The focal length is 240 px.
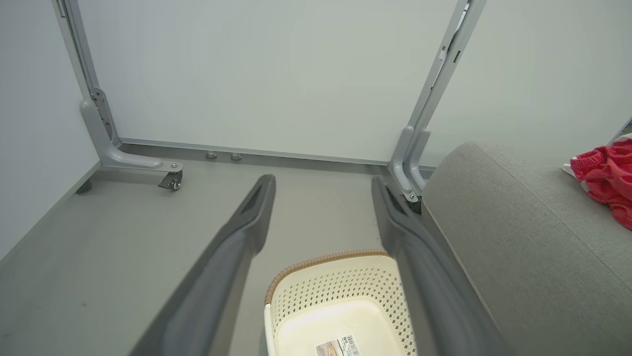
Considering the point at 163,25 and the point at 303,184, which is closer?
the point at 163,25

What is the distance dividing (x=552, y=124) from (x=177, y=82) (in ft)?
4.410

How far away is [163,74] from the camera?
65.9 cm

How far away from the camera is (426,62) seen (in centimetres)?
72.6

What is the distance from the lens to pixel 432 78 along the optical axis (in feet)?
2.497

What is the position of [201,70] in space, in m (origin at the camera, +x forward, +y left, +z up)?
(0.666, 0.316, 0.278)

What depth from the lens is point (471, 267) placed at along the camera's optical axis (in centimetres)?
51.4

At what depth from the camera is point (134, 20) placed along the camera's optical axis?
575 millimetres

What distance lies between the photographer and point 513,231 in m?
0.438

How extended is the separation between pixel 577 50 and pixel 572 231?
30.08 inches

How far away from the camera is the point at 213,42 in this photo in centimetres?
62.9

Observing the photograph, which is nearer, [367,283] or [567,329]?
[567,329]

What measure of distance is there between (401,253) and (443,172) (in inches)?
25.92

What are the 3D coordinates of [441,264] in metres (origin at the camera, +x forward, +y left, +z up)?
(0.066, -0.035, -0.026)

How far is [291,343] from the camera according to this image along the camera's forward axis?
1.506 feet

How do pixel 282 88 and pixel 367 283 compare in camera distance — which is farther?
pixel 282 88

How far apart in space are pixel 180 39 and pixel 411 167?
2.763 ft
